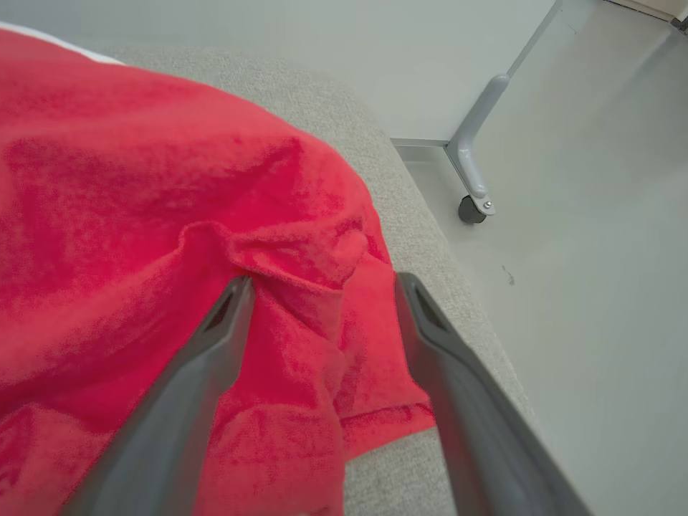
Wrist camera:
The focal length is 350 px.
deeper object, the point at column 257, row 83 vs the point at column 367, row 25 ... point at column 367, row 25
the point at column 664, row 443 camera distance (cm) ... 54.8
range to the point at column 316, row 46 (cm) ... 54.9
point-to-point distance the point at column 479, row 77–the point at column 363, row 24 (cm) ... 27.0
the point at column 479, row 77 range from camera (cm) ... 69.1
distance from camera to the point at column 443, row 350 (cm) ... 8.0
